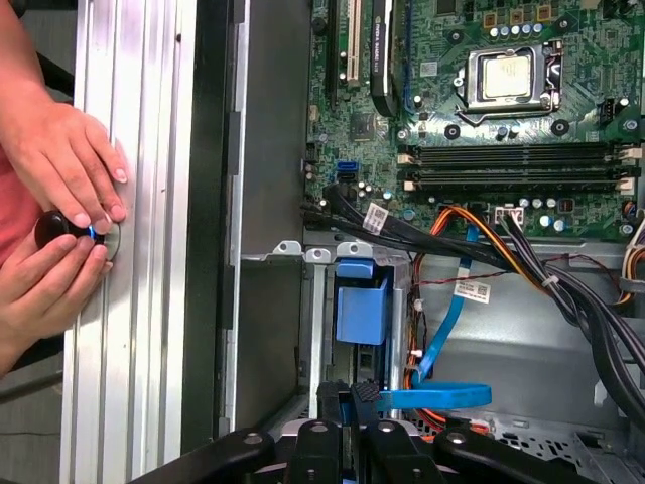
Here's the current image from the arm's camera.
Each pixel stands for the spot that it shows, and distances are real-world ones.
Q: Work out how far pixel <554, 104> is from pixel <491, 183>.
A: Taking depth into account, pixel <554, 104> and pixel <491, 183> are 7.6 cm apart.
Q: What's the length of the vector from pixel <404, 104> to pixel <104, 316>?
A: Pixel <404, 104> and pixel <104, 316> are 38.4 cm apart.
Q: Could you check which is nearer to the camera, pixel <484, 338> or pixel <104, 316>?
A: In this photo, of pixel <484, 338> and pixel <104, 316>, the one closer to the camera is pixel <484, 338>.
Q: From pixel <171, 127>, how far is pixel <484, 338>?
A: As the crow flies, pixel <171, 127> to pixel <484, 338> is 36.2 cm.
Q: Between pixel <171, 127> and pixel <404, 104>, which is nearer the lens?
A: When pixel <404, 104> and pixel <171, 127> are compared by distance to the camera, the closer is pixel <404, 104>.
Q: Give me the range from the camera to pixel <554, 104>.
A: From the viewpoint of this photo, pixel <554, 104> is 29.1 cm away.
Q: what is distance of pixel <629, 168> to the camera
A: Along the camera's viewing axis, pixel <629, 168> is 26.3 cm out.
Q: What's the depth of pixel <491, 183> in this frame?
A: From where the picture was taken, pixel <491, 183> is about 28.9 cm away.
